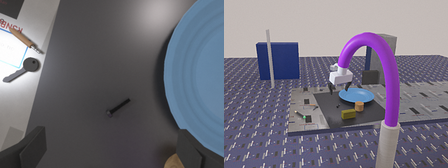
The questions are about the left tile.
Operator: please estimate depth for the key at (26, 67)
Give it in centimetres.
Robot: 21.4cm
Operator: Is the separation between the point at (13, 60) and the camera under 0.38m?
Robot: yes
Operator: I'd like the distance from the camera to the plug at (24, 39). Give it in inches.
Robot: 8.2in
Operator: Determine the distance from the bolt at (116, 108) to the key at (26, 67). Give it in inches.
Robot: 5.1in
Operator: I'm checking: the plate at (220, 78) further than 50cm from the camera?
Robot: no
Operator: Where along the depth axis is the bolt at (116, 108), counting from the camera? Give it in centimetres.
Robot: 21.1cm
